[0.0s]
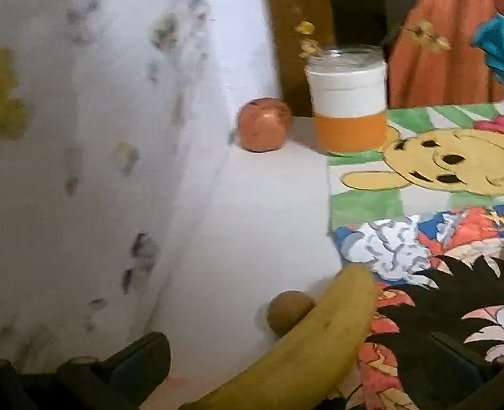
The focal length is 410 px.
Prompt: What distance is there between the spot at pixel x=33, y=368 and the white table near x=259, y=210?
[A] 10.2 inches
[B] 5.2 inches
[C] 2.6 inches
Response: [A]

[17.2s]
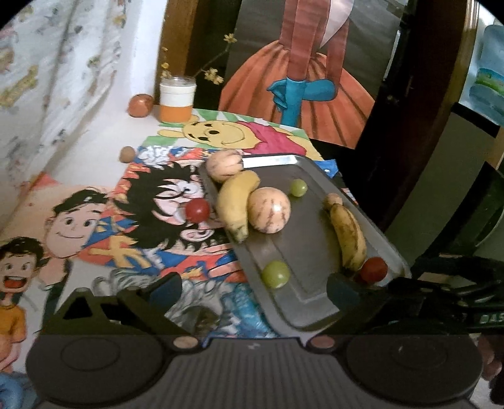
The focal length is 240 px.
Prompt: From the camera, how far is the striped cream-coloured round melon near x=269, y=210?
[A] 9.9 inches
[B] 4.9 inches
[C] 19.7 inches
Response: [A]

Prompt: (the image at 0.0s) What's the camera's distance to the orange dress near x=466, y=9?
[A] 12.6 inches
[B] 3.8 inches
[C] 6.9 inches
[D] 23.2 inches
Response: [D]

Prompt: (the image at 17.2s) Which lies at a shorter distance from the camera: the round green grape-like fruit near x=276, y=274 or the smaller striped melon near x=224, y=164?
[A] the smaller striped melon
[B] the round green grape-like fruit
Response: [B]

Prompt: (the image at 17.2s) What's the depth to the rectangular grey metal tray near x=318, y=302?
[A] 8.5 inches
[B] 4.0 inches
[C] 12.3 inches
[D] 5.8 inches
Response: [A]

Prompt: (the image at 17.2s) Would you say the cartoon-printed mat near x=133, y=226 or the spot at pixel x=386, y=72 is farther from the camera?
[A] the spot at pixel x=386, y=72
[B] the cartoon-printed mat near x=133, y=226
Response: [A]

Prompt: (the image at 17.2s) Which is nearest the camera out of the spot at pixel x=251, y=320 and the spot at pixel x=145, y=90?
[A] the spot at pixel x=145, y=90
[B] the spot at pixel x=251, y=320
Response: [B]

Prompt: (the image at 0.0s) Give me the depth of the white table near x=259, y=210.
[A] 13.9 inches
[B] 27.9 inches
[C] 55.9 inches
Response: [A]

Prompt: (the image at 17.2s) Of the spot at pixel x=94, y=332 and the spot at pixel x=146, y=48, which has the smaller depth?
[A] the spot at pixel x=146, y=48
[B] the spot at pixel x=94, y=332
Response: [B]

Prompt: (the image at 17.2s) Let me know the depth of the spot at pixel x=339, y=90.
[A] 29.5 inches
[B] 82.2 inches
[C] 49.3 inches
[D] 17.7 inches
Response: [A]

